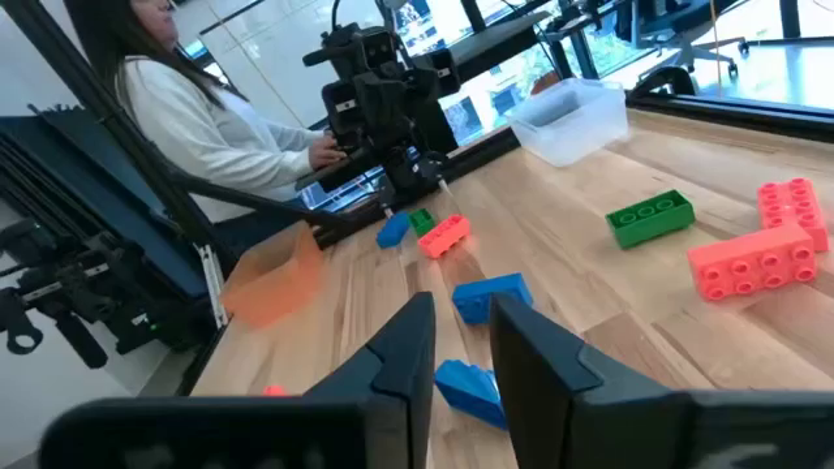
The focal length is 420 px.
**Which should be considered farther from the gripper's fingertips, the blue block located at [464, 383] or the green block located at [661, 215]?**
the green block

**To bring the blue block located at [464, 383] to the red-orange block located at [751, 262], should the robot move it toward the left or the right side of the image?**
right

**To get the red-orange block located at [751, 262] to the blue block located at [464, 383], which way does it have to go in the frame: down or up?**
down

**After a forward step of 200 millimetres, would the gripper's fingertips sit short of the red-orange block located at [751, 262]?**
no

